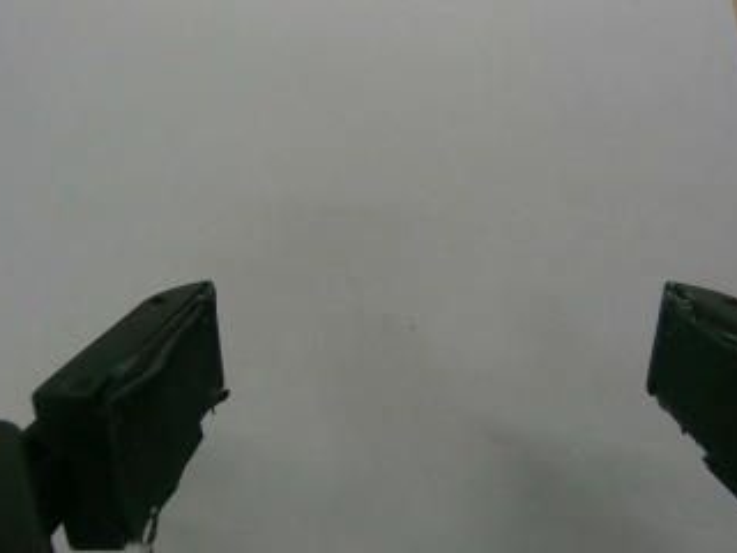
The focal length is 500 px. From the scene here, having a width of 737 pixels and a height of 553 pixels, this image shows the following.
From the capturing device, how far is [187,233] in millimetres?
177

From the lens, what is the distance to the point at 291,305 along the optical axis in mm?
161

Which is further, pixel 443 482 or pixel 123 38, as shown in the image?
pixel 123 38

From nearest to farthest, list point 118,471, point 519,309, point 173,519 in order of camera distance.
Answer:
point 118,471 < point 173,519 < point 519,309

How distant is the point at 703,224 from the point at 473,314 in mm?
96

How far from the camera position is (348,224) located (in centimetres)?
17.9

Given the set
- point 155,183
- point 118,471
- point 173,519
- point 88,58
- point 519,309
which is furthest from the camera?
point 88,58

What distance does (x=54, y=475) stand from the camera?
0.208ft

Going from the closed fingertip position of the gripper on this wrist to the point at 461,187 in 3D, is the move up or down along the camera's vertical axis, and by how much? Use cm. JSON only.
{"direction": "up", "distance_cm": 4.2}

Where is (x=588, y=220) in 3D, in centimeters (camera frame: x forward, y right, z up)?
(17.8, 8.0, 2.1)

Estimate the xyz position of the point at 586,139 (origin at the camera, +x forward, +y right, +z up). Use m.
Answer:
(0.202, 0.090, 0.056)

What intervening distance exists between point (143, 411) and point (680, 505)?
0.436ft

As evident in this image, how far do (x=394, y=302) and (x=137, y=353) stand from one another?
9.8 cm

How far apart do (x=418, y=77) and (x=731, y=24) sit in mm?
174

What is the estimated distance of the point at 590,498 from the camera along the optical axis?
0.128 meters

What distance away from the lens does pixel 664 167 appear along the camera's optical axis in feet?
0.631

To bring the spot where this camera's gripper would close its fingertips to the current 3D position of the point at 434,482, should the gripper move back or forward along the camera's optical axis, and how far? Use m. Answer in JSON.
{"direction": "forward", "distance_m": 0.019}

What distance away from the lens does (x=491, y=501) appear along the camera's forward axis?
0.128 metres

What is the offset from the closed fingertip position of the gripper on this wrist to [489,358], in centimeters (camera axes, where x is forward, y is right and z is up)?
(3.8, 2.3, -1.6)

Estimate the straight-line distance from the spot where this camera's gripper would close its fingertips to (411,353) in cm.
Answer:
4.2

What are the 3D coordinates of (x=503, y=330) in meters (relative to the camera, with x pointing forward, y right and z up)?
(0.155, 0.042, -0.017)

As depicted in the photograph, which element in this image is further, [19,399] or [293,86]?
[293,86]

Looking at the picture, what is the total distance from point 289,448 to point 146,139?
0.460 feet

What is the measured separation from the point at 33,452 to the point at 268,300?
0.329ft

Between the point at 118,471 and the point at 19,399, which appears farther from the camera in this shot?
the point at 19,399

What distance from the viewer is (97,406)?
0.063 m

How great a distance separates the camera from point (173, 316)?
83 mm
